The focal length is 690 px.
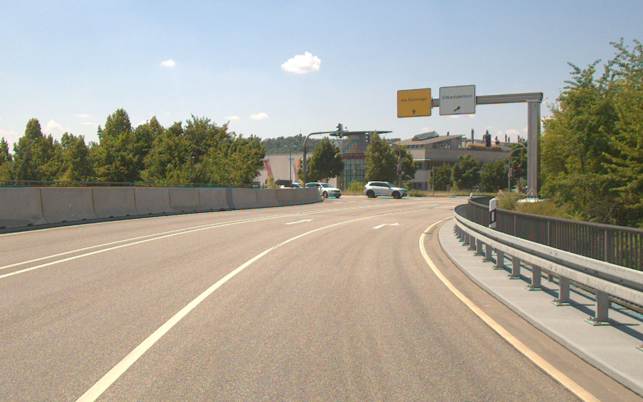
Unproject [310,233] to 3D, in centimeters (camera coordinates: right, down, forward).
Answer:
(-39, 103, 2317)

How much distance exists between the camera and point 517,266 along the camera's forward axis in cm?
1190

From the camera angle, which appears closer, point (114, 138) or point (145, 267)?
point (145, 267)

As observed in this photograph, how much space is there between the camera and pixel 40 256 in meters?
14.4

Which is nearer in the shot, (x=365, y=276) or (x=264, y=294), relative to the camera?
(x=264, y=294)

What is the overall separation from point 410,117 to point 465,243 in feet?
116

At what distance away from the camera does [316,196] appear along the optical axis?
56197mm

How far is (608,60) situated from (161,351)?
3686cm

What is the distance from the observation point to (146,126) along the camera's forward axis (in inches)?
2684

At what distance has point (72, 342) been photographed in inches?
268

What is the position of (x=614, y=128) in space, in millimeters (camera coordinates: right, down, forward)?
(15192, -3596, 36606)

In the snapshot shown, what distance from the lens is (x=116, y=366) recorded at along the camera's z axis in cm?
593

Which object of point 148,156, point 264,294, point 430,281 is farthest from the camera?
point 148,156

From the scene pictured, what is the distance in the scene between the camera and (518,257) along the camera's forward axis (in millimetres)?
11868

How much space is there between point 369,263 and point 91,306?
23.3ft

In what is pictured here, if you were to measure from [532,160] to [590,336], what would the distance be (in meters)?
43.7

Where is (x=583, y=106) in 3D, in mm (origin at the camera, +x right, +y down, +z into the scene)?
(14019, -4810, 37695)

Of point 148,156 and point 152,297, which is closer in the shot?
point 152,297

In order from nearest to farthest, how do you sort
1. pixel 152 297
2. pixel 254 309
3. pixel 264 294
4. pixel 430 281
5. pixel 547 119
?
pixel 254 309 → pixel 152 297 → pixel 264 294 → pixel 430 281 → pixel 547 119

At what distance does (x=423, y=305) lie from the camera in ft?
31.8

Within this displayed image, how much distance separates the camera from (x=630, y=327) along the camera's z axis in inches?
304

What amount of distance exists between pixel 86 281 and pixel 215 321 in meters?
3.85

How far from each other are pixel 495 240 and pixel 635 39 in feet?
95.4
